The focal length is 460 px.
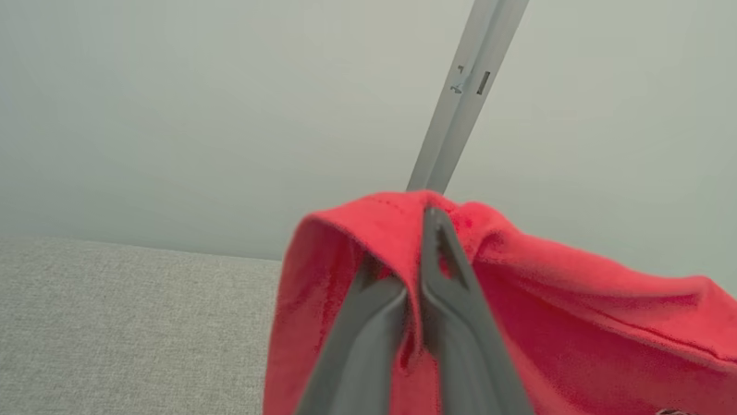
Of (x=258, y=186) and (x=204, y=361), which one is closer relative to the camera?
(x=204, y=361)

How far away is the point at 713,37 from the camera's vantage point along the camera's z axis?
49.3 cm

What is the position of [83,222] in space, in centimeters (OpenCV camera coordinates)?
(-32.8, 1.7, 54.0)

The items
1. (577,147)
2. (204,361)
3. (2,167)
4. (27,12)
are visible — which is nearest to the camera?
(204,361)

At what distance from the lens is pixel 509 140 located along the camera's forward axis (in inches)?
22.08

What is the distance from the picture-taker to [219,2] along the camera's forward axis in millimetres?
419

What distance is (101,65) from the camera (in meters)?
0.438

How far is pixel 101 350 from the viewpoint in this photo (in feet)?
0.933

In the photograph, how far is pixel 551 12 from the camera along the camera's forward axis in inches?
18.53

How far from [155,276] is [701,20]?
61.3 cm

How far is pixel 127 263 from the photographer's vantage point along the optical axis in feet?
1.140

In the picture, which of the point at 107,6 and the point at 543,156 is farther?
the point at 543,156

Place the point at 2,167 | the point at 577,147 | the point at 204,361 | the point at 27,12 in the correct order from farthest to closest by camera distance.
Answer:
the point at 577,147 → the point at 2,167 → the point at 27,12 → the point at 204,361

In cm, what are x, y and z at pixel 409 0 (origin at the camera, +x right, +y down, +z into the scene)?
(4.0, -20.4, 44.2)

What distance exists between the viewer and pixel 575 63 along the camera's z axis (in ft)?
1.661

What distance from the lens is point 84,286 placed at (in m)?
0.319

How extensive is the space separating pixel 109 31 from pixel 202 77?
3.40 inches

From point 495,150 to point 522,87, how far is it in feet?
0.279

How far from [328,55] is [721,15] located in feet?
1.471

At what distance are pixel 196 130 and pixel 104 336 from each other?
0.253m

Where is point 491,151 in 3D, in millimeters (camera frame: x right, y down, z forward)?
(156, -71, 568)

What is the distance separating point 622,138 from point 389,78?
0.328 m
